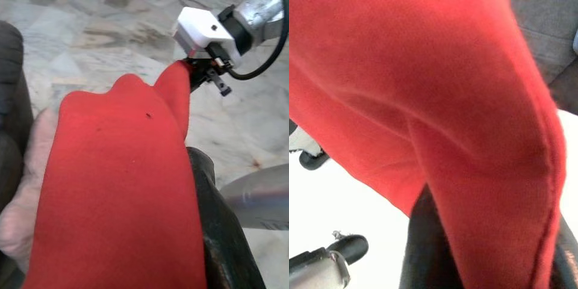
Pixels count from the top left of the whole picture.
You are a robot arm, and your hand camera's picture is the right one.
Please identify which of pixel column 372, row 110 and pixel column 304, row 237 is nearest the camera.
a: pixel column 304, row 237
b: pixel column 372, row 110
b: pixel column 372, row 110
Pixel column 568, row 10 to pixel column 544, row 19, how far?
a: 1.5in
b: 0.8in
a: 1.5in
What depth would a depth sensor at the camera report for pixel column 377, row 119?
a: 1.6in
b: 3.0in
b: 3.0in
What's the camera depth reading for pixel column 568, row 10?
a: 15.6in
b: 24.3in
a: 15.6in
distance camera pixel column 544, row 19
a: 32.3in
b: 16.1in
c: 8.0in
b: 16.1in
